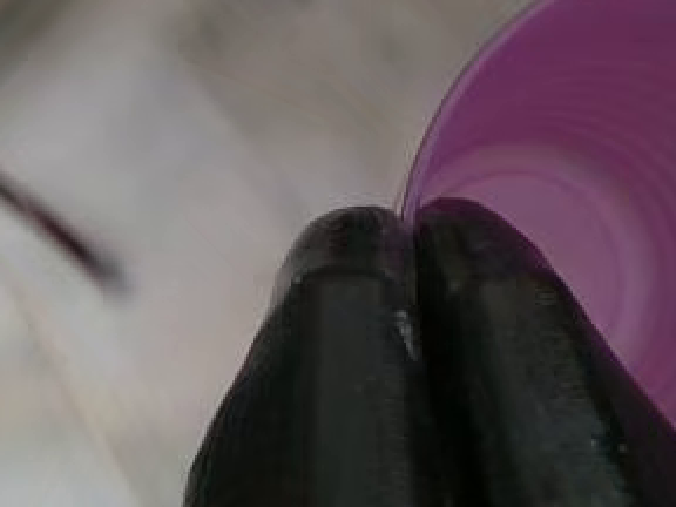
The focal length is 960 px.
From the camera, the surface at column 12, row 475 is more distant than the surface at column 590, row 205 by 661 mm.
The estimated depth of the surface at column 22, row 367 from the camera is 874 mm.
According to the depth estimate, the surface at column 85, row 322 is 894 mm from the camera.
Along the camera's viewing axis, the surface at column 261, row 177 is 971 mm out.
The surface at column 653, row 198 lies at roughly 161 mm from the camera.
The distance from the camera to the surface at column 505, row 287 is 71 mm.
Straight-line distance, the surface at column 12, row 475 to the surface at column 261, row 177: 362 mm.
